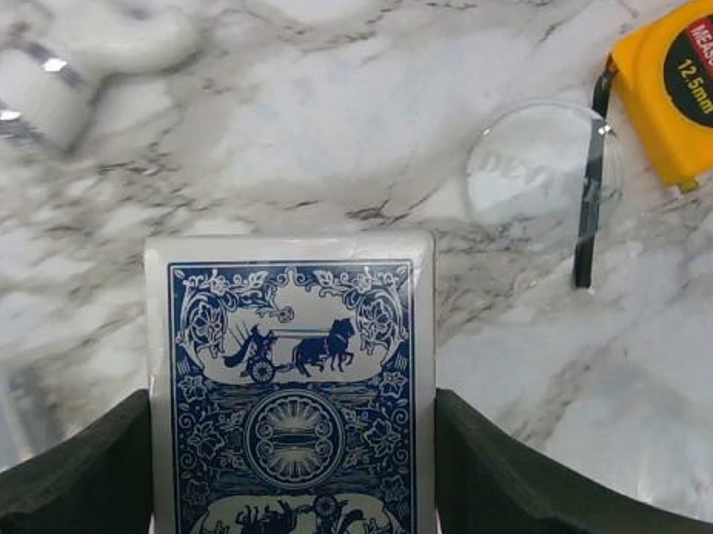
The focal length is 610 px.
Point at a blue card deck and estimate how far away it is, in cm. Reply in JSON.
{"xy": [293, 353], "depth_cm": 13.3}
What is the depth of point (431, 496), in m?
0.13
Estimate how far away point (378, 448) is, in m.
0.13
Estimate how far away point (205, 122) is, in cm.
25.2
